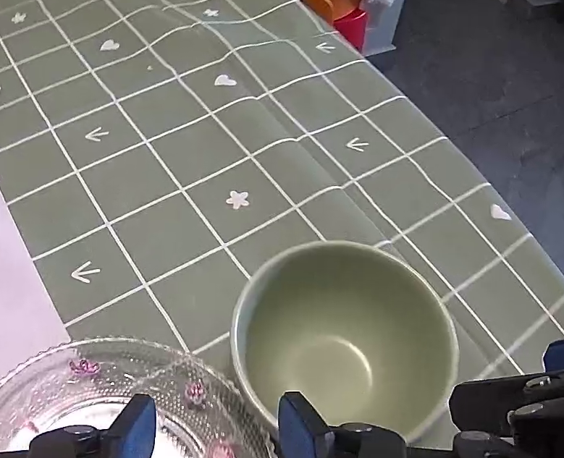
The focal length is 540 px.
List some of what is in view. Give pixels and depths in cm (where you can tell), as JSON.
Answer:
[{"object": "counter", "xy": [184, 99], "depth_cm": 37.5}, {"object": "green bowl", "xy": [344, 334], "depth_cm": 27.5}, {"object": "clear glass plate", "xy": [69, 410]}]

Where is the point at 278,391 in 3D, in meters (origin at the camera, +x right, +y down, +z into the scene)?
(-0.001, 0.079, 0.254)

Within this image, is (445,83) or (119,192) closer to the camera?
(119,192)

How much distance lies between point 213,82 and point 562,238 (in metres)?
1.315

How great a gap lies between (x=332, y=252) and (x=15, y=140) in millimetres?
234

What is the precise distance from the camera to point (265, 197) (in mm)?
330

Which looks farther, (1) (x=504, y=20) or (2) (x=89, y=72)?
(1) (x=504, y=20)

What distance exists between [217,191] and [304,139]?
77 mm

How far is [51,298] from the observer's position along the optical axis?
0.271m

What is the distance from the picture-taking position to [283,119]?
1.232ft

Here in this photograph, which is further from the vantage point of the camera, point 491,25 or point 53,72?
point 491,25

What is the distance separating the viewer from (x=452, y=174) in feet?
1.205

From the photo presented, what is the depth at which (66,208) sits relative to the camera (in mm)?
308

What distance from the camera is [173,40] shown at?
415mm

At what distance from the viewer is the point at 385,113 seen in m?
0.396

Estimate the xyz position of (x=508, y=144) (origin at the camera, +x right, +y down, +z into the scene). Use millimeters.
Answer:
(712, -273, 1576)

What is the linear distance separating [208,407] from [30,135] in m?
0.225

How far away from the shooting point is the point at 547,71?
74.55 inches
